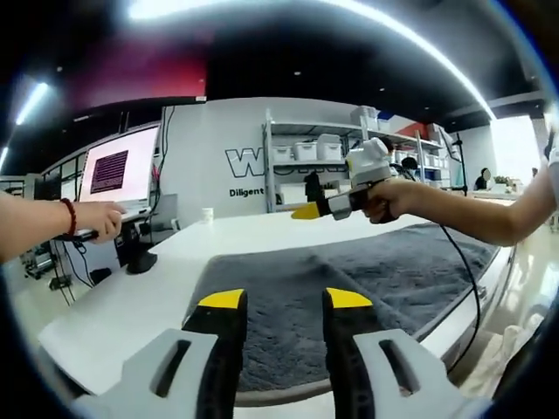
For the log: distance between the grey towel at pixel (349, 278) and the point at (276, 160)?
235.1 centimetres.

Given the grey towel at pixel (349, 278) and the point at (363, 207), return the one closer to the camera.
The grey towel at pixel (349, 278).

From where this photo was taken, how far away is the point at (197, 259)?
39.6 centimetres.

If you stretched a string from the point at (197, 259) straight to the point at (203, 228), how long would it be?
46.0 centimetres.

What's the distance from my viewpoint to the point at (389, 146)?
152.3 centimetres.

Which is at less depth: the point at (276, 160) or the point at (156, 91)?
The point at (156, 91).

